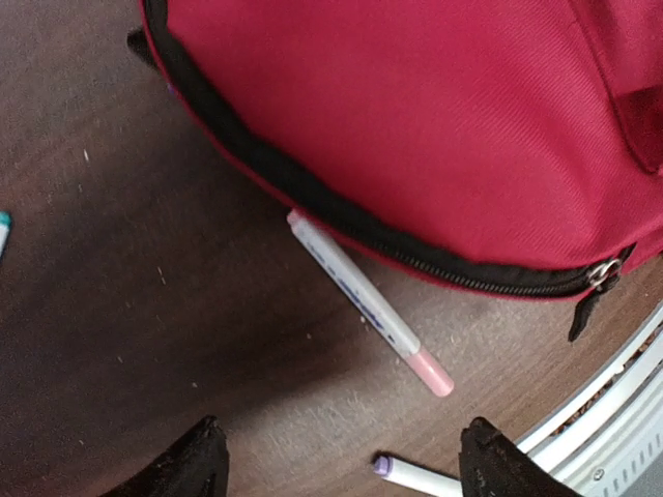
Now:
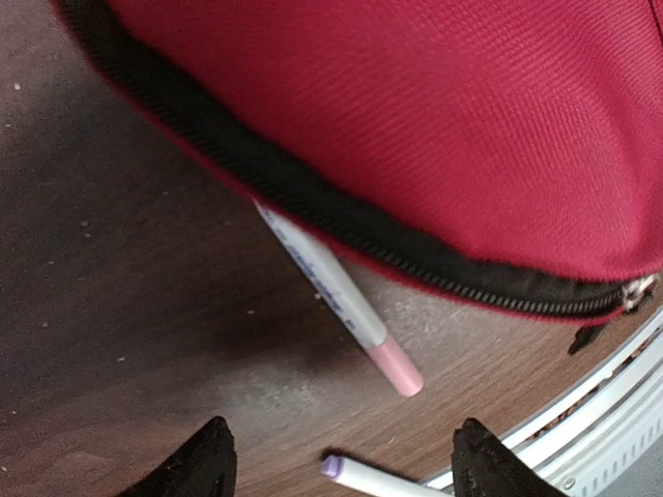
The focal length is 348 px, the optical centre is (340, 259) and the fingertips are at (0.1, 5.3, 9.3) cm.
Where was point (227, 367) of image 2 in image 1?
[289, 385]
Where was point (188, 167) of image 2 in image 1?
[251, 220]
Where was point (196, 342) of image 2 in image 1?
[262, 365]
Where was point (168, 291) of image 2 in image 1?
[237, 324]
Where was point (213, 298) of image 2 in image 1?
[277, 328]
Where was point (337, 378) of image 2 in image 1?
[383, 387]
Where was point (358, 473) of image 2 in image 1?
[406, 472]
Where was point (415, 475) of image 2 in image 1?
[456, 472]
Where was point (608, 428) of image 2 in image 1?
[628, 419]
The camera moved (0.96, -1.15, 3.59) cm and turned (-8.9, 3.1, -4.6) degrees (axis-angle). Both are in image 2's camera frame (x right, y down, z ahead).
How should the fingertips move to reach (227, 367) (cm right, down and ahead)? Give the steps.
In image 1: (289, 385)
Lens distortion: small
Without the rotation = (289, 385) rotated by (8.9, -3.1, 4.6) degrees = (265, 323)
Disparity in y = 323 - 367 = -44 px
Pixels from centre = 323 - 259 = 64 px
Depth = (focal length * move down - pixels from centre * move ahead) / disparity = (348 * (-1.15) - 64 * 3.59) / (-44) = (-400.2 - 229.76) / (-44) = -629.96 / (-44) = 14.3 cm
Right of the camera: about -5.0 cm
Down from the camera: about 4.8 cm
From the fingertips = (right, down, depth) - fingertips = (-5.0, 4.8, 14.3) - (0.1, 5.3, 9.3) = (-5.1, -0.5, 5.0) cm
Between the fingers? no
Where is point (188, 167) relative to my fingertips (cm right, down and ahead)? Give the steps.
In image 1: (251, 220)
Lens distortion: too large to triangulate
Estimated depth: about 13.1 cm
Right of the camera: about -6.3 cm
Down from the camera: about -3.8 cm
From the fingertips = (right, down, depth) - fingertips = (-6.3, -3.8, 13.1) - (0.1, 5.3, 9.3) = (-6.4, -9.1, 3.8) cm
Between the fingers? no
